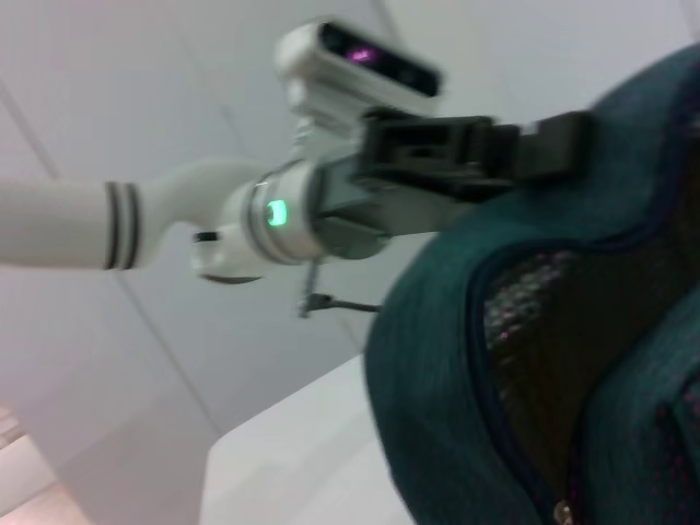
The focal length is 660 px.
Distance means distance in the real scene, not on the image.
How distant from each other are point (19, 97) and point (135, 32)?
301 millimetres

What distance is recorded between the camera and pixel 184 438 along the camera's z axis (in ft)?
5.304

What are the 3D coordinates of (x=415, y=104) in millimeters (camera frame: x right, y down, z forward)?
(32, -89, 368)

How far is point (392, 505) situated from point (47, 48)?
1.483 m

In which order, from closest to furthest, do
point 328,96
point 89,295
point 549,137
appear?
point 549,137, point 328,96, point 89,295

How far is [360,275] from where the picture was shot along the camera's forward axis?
1687 millimetres

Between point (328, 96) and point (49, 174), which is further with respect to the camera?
point (49, 174)

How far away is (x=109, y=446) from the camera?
1.583 m

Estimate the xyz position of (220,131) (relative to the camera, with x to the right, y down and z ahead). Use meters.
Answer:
(-0.332, -0.323, 1.606)

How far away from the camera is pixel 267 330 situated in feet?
5.333

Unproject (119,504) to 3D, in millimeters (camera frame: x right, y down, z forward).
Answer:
(-571, 576, 1607)

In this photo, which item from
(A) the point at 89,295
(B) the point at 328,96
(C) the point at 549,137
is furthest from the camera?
(A) the point at 89,295

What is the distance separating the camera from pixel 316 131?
0.363m

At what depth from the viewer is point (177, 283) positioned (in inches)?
61.50

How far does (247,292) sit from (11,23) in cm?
80.0

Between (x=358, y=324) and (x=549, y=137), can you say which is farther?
(x=358, y=324)

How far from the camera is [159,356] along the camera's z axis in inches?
61.97

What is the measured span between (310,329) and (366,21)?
773 mm

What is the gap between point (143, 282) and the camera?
154.5cm

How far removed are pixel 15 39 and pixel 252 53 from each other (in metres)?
0.524

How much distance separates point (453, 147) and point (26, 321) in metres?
1.519

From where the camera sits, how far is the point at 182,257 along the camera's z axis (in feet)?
5.114
